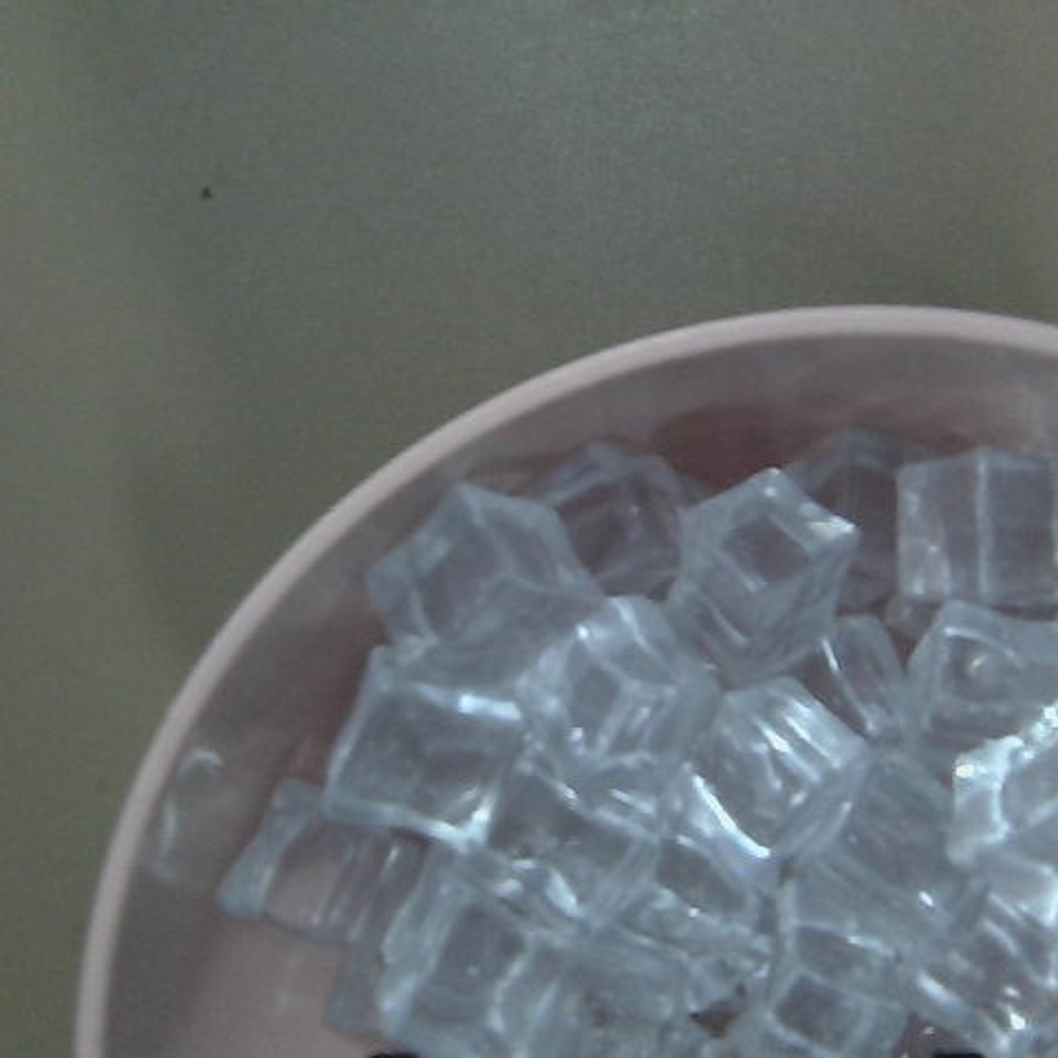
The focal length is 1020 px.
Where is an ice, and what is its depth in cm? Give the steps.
Pixel: (1001, 527)
Edge pixels: (1003, 452), (1003, 602)
Apparent size = 602 - 452 = 150 px
True size ~ 2.3 cm
Distance from the camera = focal length * true size / apparent size = 1020 * 2.3 / 150 = 15.6 cm
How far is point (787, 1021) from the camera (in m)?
0.160
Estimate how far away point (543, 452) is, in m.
0.154
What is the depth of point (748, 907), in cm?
15.8
